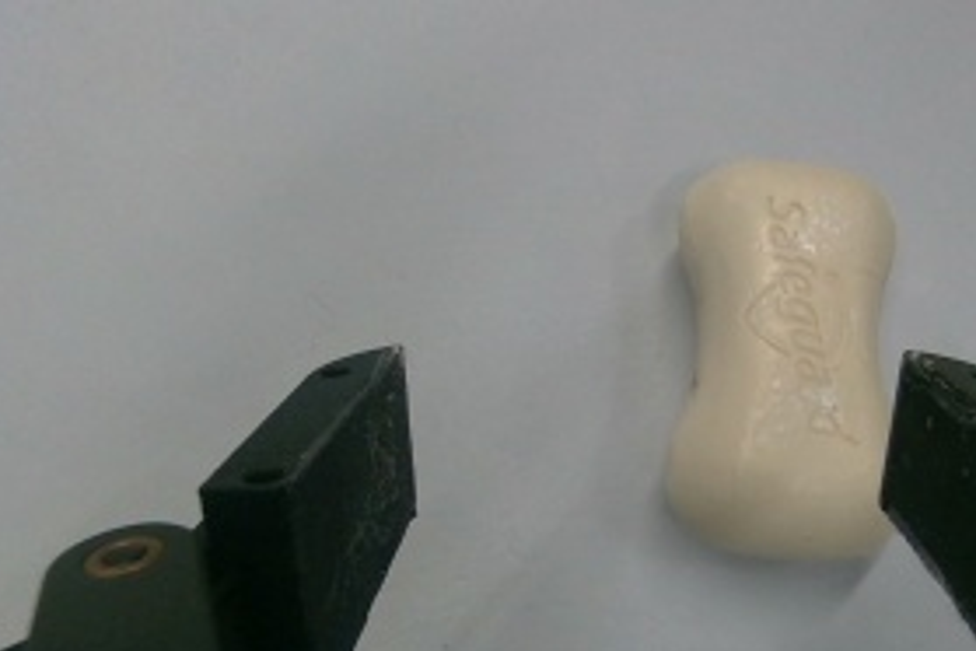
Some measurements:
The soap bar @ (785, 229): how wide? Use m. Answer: I'd say 0.037 m.
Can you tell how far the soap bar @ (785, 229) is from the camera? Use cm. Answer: Close to 16.5 cm.
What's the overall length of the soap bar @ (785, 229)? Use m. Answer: 0.088 m, roughly.
